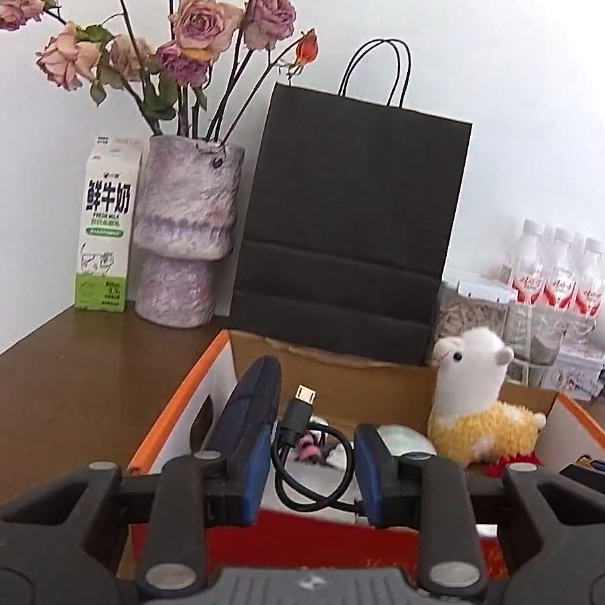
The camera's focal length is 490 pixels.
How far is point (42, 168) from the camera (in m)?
0.653
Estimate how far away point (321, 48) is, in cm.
62.1
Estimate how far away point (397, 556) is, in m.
0.212
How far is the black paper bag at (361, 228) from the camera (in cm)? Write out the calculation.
Real span ≈ 25.0 cm
Opposite edges: (249, 206), (447, 245)
Span in the image = √((447 − 249)² + (245 − 206)²) = 202 px
Depth = focal length × real span ÷ span in the image = 490 × 25.0 ÷ 202 = 60.6 cm
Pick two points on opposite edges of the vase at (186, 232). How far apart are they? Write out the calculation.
Real span ≈ 12.9 cm
Opposite edges: (134, 226), (233, 238)
Span in the image = √((233 − 134)² + (238 − 226)²) = 100 px
